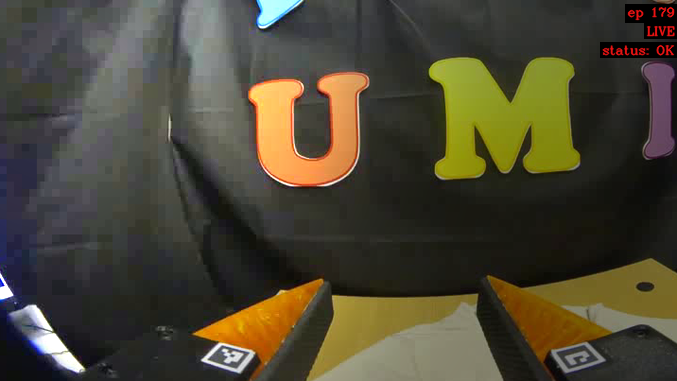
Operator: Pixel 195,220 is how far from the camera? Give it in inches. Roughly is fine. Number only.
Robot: 32
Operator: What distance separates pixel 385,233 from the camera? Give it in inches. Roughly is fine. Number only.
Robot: 27
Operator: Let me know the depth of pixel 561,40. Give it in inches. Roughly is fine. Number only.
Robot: 18
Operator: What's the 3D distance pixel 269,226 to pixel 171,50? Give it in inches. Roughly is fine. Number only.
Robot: 26
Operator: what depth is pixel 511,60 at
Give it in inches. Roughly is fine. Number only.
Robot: 20
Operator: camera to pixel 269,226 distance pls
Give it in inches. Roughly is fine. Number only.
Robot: 30
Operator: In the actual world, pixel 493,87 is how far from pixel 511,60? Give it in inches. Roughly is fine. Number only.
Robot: 3
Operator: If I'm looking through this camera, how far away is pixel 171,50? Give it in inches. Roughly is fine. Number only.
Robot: 29
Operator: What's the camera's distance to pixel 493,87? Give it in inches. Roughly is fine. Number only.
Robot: 21
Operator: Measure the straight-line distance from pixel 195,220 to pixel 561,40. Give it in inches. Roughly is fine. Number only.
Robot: 43
